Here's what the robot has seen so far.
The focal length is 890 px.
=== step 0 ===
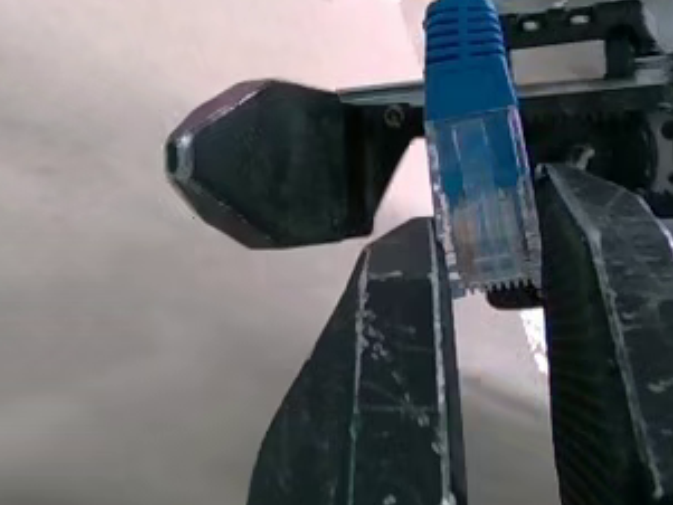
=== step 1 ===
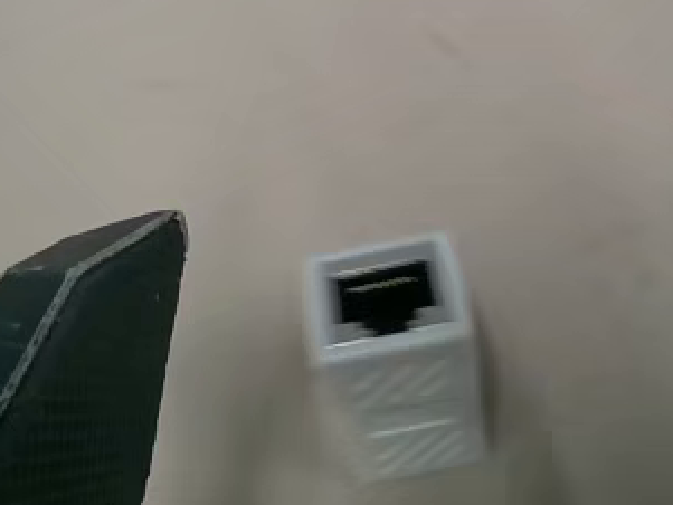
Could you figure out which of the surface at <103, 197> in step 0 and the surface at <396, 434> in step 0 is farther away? surface at <103, 197> in step 0
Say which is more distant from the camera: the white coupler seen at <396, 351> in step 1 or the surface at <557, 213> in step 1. surface at <557, 213> in step 1
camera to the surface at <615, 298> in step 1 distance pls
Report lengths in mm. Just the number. 137
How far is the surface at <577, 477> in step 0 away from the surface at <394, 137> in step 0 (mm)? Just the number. 131
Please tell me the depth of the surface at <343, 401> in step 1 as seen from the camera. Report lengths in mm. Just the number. 116
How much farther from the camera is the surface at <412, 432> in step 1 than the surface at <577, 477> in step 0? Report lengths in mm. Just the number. 53
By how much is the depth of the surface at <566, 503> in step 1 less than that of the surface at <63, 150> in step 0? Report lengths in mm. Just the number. 158
